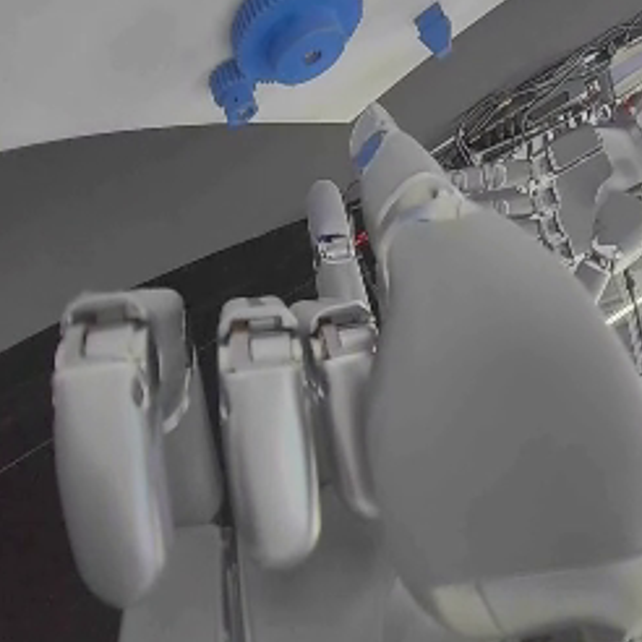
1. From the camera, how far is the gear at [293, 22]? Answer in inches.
4.8 in
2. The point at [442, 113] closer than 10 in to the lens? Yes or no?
no
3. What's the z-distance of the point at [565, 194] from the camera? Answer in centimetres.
23.4 cm
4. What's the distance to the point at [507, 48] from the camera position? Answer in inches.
11.2 in
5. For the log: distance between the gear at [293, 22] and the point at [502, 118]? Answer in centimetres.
57.0 cm
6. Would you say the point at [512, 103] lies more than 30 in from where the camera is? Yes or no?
no
